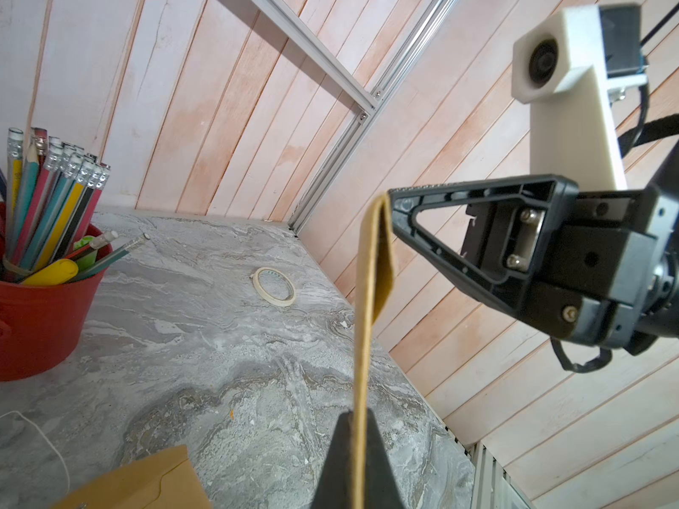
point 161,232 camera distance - 0.500 meters
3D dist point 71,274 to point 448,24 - 0.794 meters
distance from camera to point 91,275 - 0.252 meters
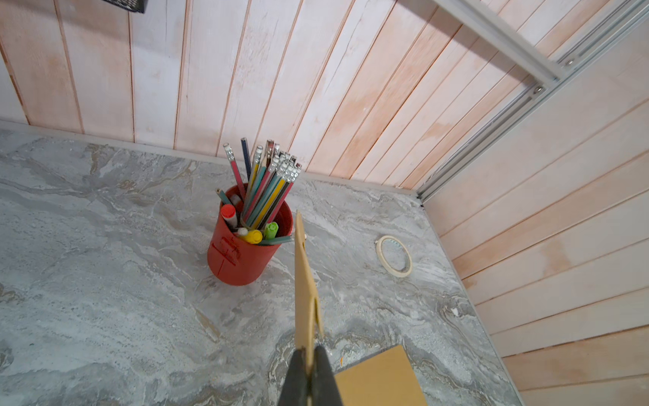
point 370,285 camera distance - 0.490 meters
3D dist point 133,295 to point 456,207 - 0.756 meters
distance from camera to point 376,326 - 0.446 meters
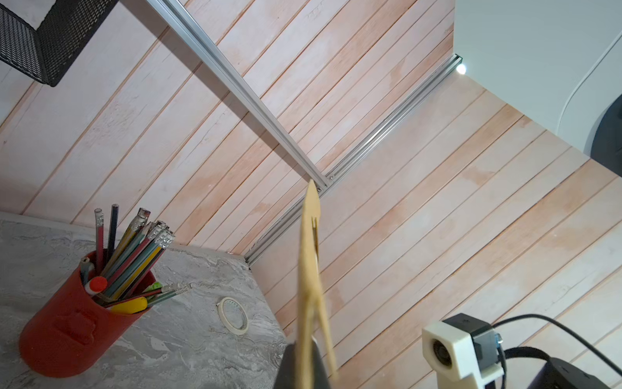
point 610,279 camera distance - 0.624 meters
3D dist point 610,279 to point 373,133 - 0.662 meters
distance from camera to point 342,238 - 0.859 meters
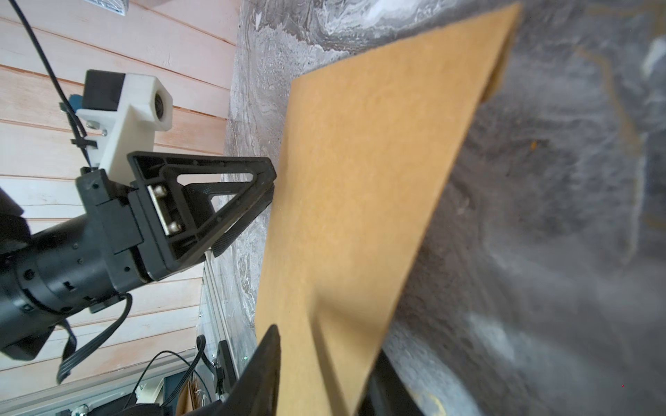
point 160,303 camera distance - 0.530 meters
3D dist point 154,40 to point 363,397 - 0.465 meters
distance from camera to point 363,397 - 0.076 meters
